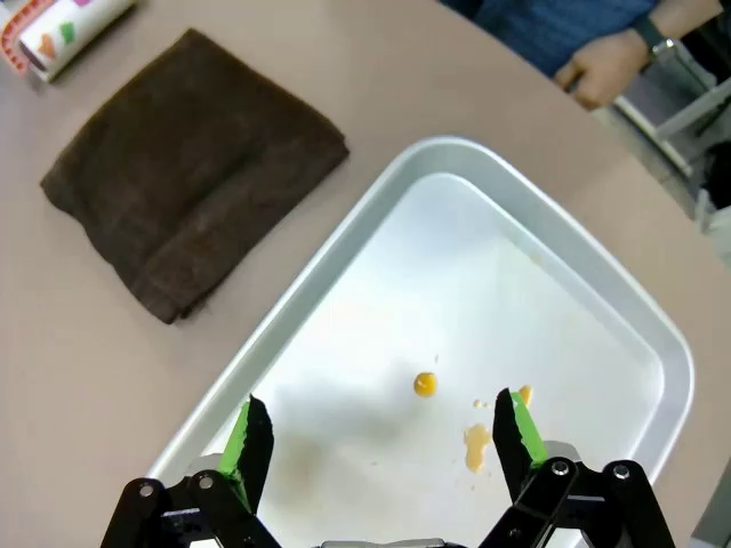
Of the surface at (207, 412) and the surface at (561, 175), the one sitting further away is the surface at (561, 175).
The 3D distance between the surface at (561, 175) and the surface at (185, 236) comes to twenty-seven centimetres.
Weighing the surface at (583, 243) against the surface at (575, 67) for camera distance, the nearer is the surface at (583, 243).
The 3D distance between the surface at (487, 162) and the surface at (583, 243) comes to nine centimetres.
